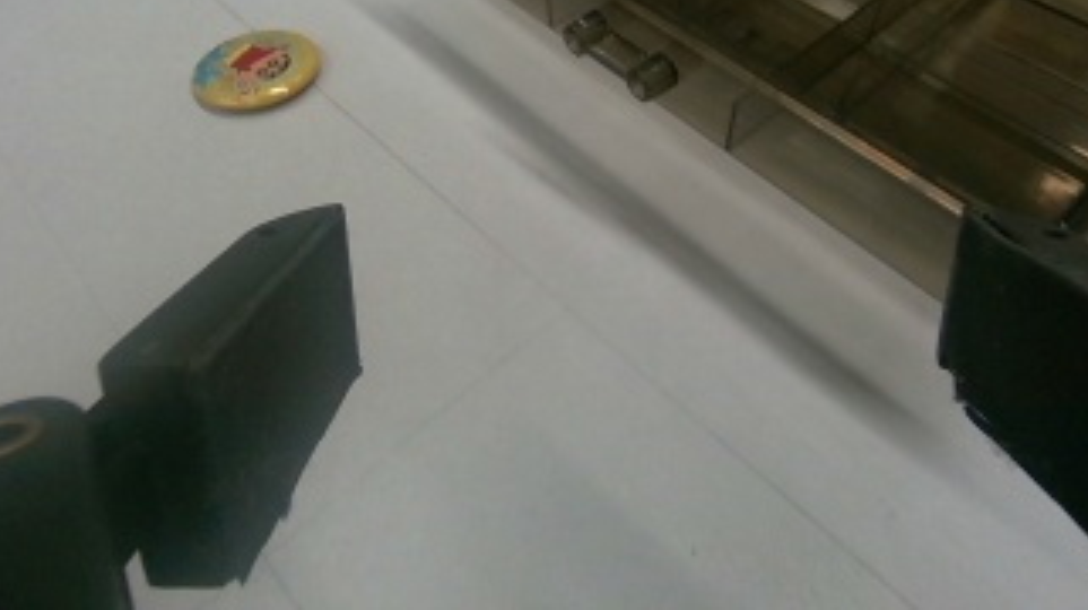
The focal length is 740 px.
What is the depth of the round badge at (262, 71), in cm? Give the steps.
Actual size ≈ 4.2 cm
Opposite edges: (198, 71), (316, 71)
Size in the image = 316 - 198 = 118 px
Depth = focal length · actual size / size in the image = 740 · 4.2 / 118 = 26.3 cm
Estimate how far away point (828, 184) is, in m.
0.173
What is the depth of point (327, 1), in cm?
29.4
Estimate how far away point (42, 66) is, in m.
0.266
